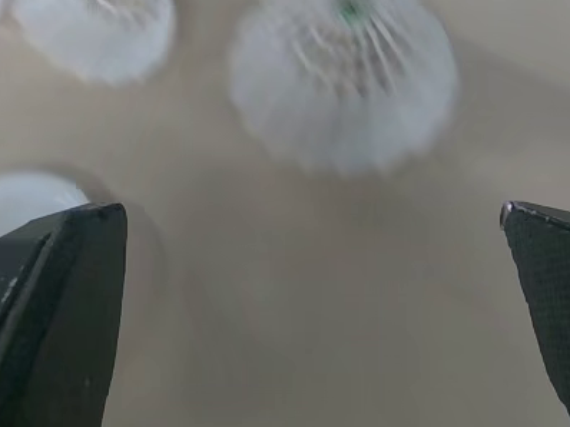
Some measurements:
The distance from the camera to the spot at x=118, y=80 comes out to 20.7 cm.
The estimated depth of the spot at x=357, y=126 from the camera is 18.1 cm.
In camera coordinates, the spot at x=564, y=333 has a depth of 8.5 cm.
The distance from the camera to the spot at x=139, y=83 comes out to 20.5 cm.
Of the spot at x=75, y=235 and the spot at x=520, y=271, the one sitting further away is the spot at x=520, y=271.
